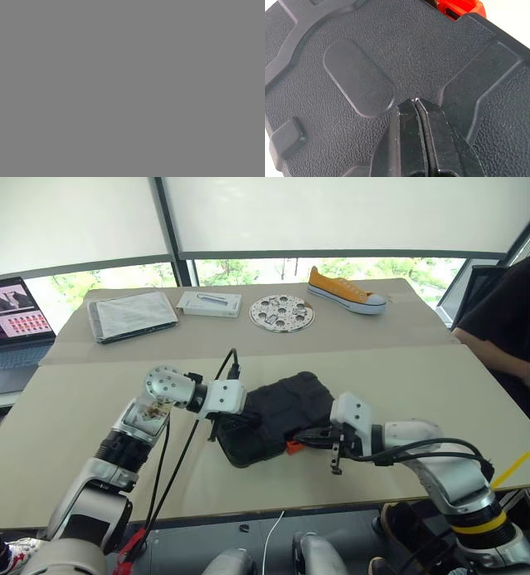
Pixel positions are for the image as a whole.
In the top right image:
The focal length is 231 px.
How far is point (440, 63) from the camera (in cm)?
11.7
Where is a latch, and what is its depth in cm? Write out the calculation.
Position in the image: (459, 2)
Edge pixels: (437, 3), (481, 1)
Apparent span = sqrt((481 - 437)^2 + (3 - 1)^2) = 44 px
True span ≈ 2.2 cm
Depth = focal length * true span / apparent span = 231 * 2.2 / 44 = 11.6 cm
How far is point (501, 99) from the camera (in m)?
0.105
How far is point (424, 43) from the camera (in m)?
0.124
